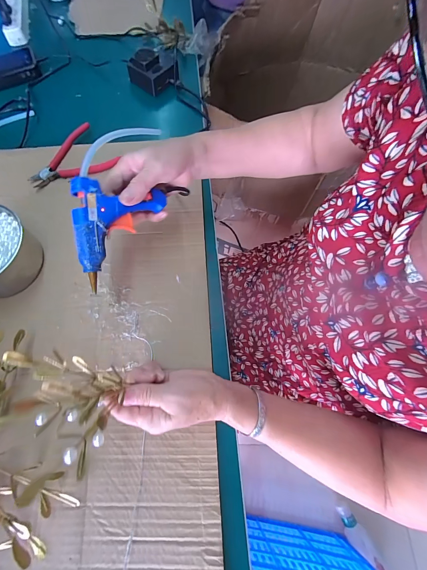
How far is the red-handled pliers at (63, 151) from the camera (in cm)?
44.0
